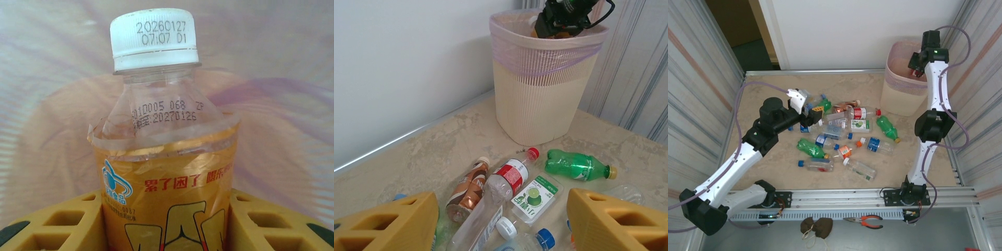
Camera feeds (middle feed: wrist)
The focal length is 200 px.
In the approach direction, what's the distance between the fingertips and the brown bottle at (467, 191)?
[a] 4.7 inches [b] 8.9 inches
b
If the gripper were to line up with the bin at (542, 99), would it shift left or right?
[a] left [b] right
b
Tell me the sideways offset of the brown bottle at (467, 191) relative to the end effector.
[a] left 2.5 inches [b] right 2.5 inches
a
From where this photo was taken, how far away is the lime-labelled bottle at (536, 196)?
[a] 16.2 inches [b] 9.4 inches
a
Is the green bottle at (577, 164) left or right of the robot hand?
[a] right [b] left
a
Align with the lime-labelled bottle at (536, 196): left or right?
[a] right [b] left
a
